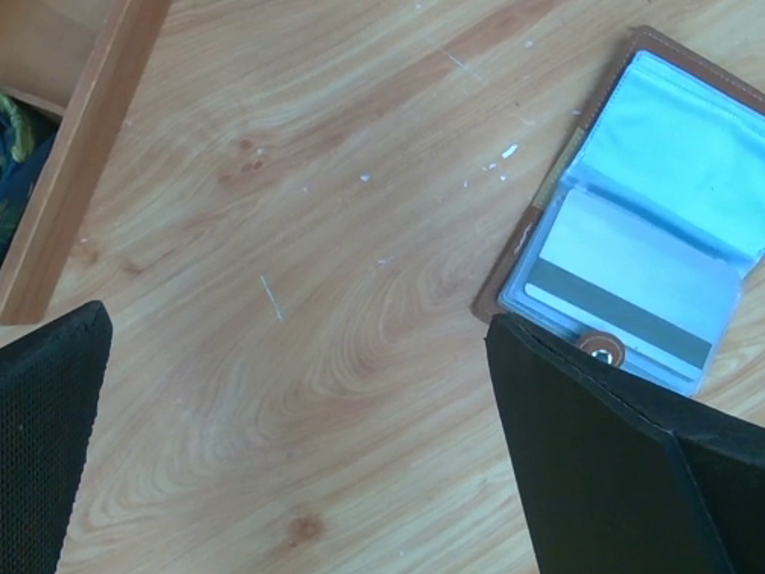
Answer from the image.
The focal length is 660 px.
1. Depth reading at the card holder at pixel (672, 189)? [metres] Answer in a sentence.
The depth is 0.296 m.
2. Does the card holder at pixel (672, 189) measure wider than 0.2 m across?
no
